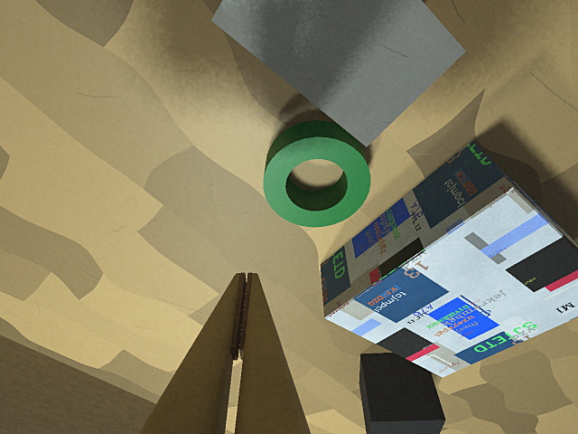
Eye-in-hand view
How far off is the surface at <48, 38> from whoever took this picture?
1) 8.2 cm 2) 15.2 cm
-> 2)
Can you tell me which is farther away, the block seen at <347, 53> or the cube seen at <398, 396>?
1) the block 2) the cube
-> 2)
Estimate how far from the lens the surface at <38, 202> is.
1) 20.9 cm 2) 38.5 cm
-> 1)
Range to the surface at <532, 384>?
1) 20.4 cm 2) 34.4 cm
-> 2)
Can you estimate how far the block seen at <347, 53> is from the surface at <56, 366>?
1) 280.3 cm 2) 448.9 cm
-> 1)
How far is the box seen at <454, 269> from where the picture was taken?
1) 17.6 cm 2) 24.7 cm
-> 1)
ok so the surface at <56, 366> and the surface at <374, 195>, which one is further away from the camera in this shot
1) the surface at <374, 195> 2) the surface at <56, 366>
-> 2)
